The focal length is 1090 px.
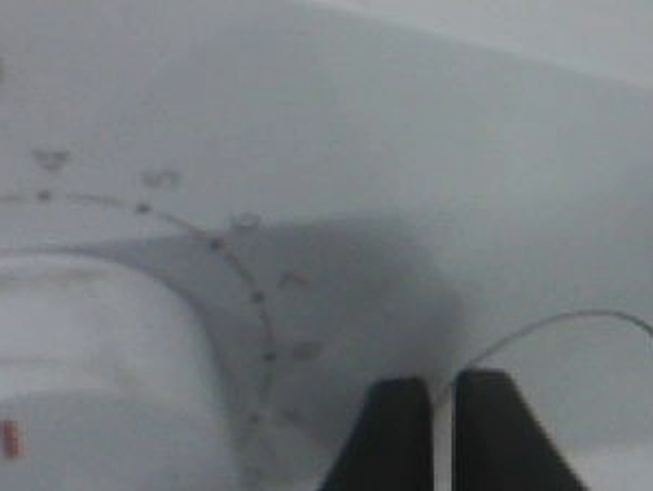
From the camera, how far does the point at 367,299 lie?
11.2cm

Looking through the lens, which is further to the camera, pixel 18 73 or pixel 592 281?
pixel 592 281

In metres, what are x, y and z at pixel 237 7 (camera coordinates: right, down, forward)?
(-0.007, -0.020, 0.090)

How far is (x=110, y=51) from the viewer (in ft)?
0.290

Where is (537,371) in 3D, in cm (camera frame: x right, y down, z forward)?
(2.5, 1.5, 12.8)

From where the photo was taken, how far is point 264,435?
119 mm

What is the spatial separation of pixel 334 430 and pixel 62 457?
0.039 metres

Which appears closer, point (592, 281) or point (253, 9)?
point (253, 9)

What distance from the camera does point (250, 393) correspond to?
0.376ft

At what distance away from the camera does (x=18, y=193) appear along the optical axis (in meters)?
0.093

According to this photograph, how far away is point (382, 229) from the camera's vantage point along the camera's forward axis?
0.108 m

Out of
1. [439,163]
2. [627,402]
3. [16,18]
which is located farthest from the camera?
[627,402]

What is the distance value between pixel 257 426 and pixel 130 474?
2.6cm

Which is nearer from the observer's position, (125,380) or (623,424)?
(125,380)

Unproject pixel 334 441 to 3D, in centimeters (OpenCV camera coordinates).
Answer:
(0.1, 2.2, 12.3)

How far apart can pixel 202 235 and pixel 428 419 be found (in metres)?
0.028

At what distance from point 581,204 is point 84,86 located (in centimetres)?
5.4

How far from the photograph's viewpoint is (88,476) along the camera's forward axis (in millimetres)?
91

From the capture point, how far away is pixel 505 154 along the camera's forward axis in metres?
0.107

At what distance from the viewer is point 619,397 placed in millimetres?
136

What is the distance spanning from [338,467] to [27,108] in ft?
0.130

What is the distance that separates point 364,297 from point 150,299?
0.078 feet

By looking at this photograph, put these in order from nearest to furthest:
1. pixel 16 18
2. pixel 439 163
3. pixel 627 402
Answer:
pixel 16 18 → pixel 439 163 → pixel 627 402
